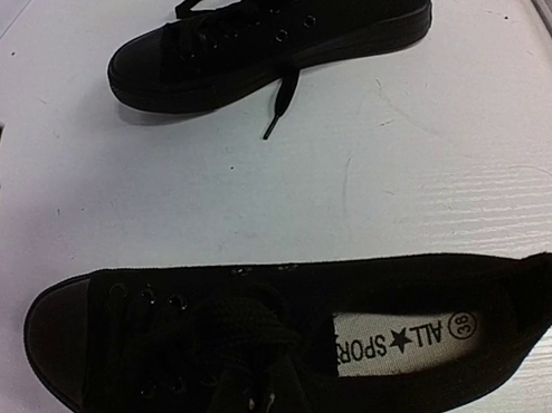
How far is the white insole label at [378, 345] displaced sideways from the gripper fingers?
a: 4.8 centimetres right b: 4.8 centimetres left
=> a
Say how far the tool tip is from the black shoe at [313, 16].
a: 74.9 centimetres b: 10.6 centimetres c: 39.0 centimetres d: 20.3 centimetres
=> d
How far forward must the end effector still travel before its fingertips come level with the white insole label at [378, 345]?
a: 3.2 centimetres b: 4.5 centimetres
=> a
What vertical offset, in the gripper frame, lies between the white insole label at [378, 345] and the gripper's approach axis?
a: 4.8 centimetres down b: 4.8 centimetres up
=> a
